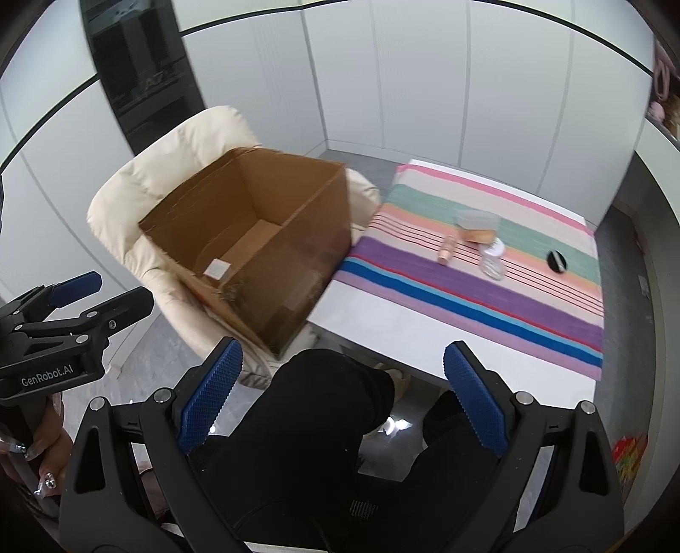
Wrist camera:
Q: For this image, determine the depth of pixel column 530, row 92. Use a full sentence.
A: Pixel column 530, row 92 appears at a camera distance of 715 mm.
Q: For this image, determine the depth of pixel column 439, row 97. Use a full sentence.
A: Pixel column 439, row 97 appears at a camera distance of 1017 mm.
Q: For this image, determine the depth of pixel column 481, row 378. Use a full sentence.
A: Pixel column 481, row 378 appears at a camera distance of 79 mm.
